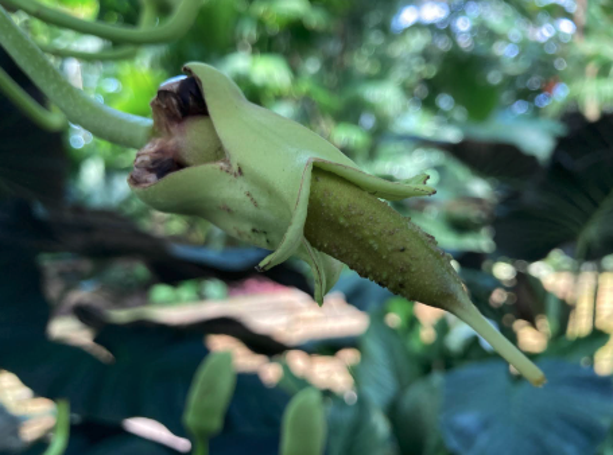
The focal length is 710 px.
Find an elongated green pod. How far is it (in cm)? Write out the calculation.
Position in the image: (295, 197)
Endpoints: (154, 112), (542, 374)
Size in the image = √((542 − 154)² + (374 − 112)²) = 468 px
Real size ≈ 10.1 cm
Depth = focal length × real size / size in the image = 710 × 10.1 / 468 = 15.3 cm
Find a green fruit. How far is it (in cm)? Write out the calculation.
Position in the image: (396, 256)
Endpoints: (313, 191), (542, 372)
Size in the image = √((542 − 313)² + (372 − 191)²) = 292 px
Real size ≈ 6.1 cm
Depth = focal length × real size / size in the image = 710 × 6.1 / 292 = 14.8 cm
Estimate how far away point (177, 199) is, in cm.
16.2
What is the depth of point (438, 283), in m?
0.148
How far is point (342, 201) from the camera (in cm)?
15.1
